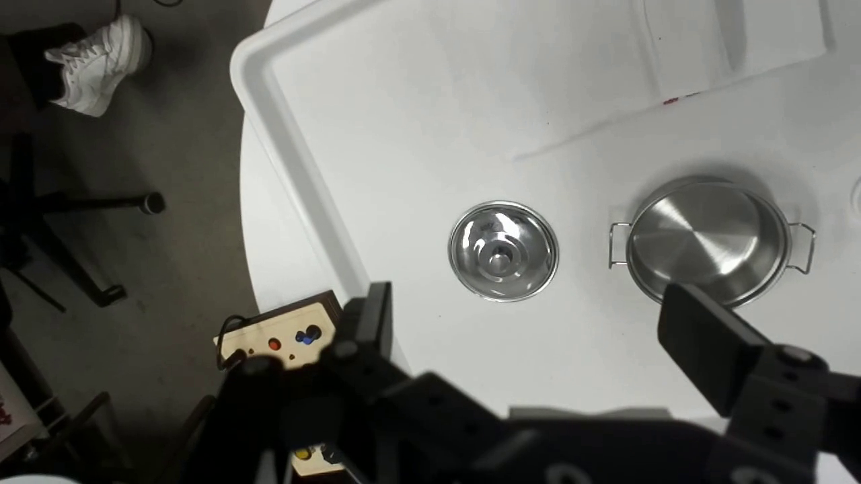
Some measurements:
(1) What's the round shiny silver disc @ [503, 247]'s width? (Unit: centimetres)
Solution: 9.2 centimetres
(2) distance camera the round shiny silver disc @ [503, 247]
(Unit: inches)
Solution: 16.4 inches
